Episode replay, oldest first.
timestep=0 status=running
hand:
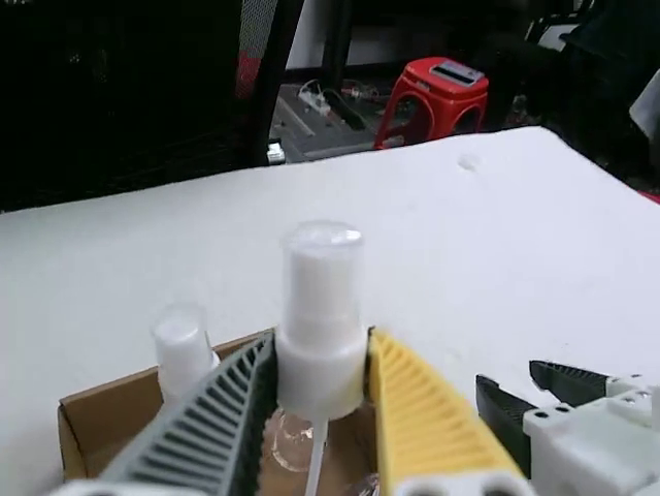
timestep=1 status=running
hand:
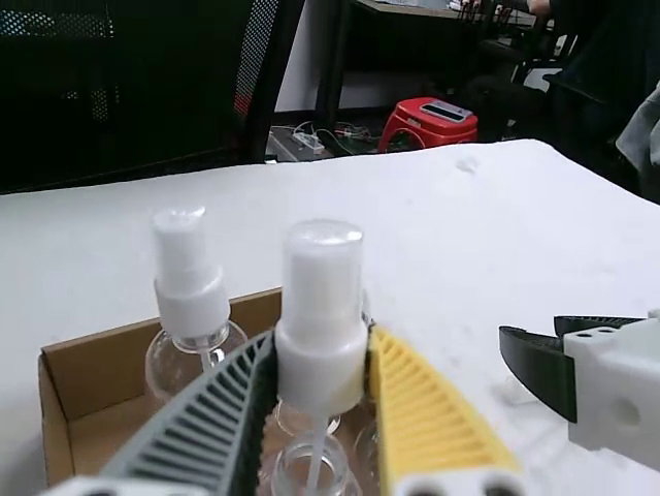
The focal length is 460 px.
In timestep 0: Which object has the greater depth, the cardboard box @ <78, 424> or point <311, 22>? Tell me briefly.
That would be point <311, 22>.

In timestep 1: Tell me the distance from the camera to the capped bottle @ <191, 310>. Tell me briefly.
It's 151 millimeters away.

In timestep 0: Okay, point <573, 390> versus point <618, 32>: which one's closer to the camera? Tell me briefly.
That would be point <573, 390>.

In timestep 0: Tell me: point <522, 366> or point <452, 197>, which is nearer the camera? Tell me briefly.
Going with point <522, 366>.

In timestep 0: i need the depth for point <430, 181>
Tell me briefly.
506 millimeters.

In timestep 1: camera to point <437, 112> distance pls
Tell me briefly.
Point <437, 112> sits about 1594 millimeters away.

